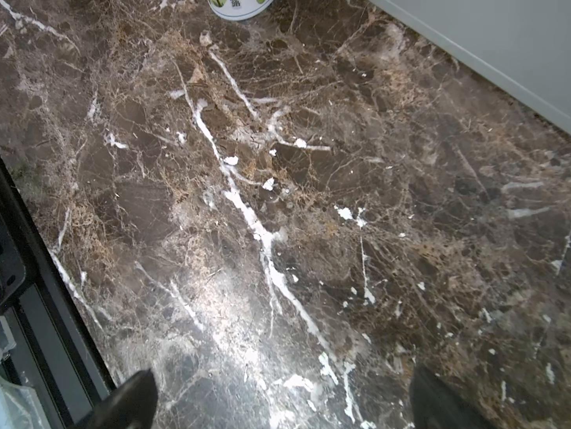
distance from camera to the marble seen at (x=312, y=216)? Give it in m. Approximately 0.197 m
Lateral shift needed to align the end effector with the marble seen at (x=312, y=216)? Give it in m. 0.025 m right
